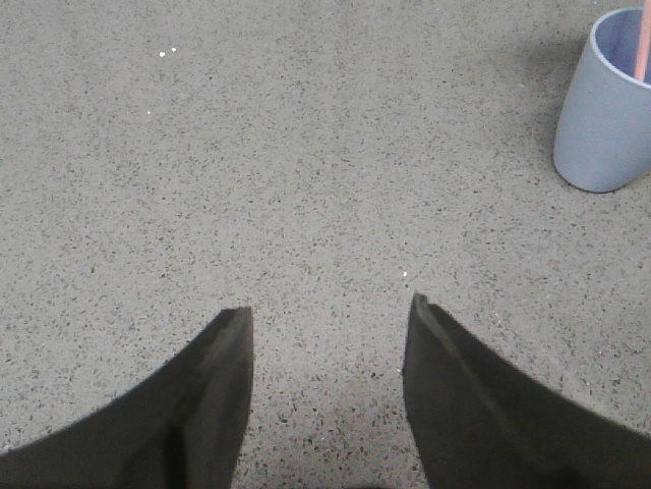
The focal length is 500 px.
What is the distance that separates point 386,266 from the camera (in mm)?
333

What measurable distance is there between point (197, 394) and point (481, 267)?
278mm

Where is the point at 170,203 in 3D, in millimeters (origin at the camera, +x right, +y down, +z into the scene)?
(-115, -14, 369)

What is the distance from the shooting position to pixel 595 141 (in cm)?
31.7

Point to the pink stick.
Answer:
[641,46]

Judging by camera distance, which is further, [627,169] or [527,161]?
[527,161]

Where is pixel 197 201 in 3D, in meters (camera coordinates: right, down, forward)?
(-0.095, -0.015, 0.368)

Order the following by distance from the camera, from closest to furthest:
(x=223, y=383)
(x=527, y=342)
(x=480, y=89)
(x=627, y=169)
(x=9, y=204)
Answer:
(x=223, y=383), (x=527, y=342), (x=627, y=169), (x=9, y=204), (x=480, y=89)

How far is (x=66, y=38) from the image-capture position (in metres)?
0.48

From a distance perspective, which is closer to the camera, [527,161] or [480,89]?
[527,161]

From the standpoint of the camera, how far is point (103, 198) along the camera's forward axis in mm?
373

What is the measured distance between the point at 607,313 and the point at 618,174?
94mm

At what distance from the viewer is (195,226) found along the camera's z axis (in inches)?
14.01

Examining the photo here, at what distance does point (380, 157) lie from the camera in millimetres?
386

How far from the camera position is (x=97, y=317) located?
0.32 metres

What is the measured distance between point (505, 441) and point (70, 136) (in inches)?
16.68

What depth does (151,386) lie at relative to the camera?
0.08 meters

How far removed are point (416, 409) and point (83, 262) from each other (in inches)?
11.72
